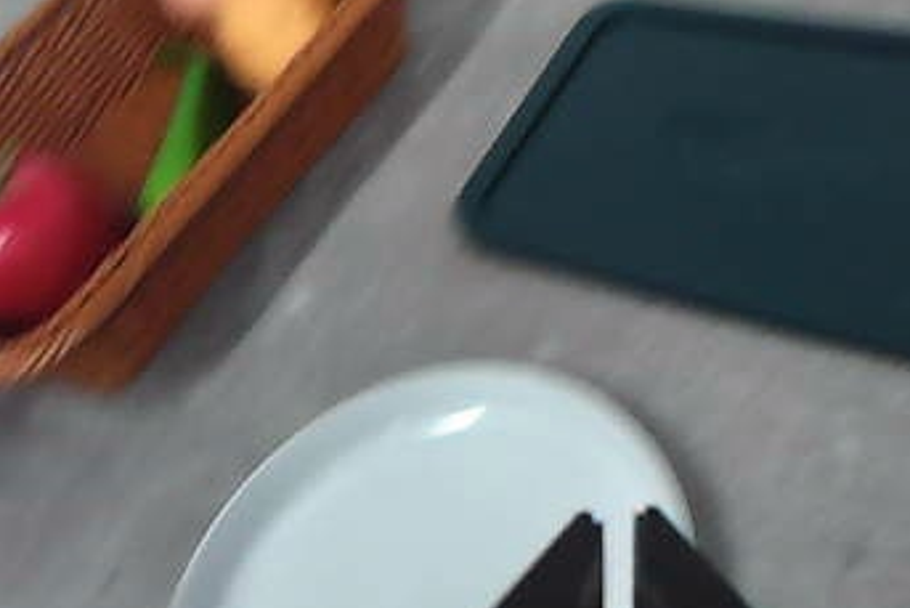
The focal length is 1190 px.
- If the robot picked up the tomato at [11, 232], which way would it have to carry it in the image to reach the white plate at [364, 550], down or up?
= down
- Which sideways direction should the gripper take to line up with the white plate at [364, 550]?
= left
- In the photo, does the tomato at [11, 232] need to be moved right or left to come in line with the stationary gripper?
= right
